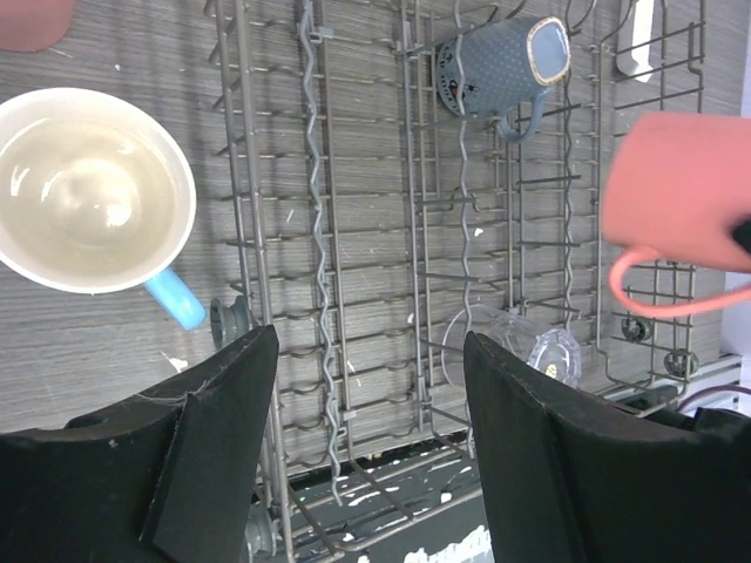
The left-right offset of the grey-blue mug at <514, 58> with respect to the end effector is 9.9 cm right.
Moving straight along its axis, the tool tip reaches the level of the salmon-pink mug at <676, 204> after 9.6 cm.
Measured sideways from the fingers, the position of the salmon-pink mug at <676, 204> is 15.4 cm right.
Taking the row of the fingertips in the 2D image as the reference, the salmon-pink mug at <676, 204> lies above it.
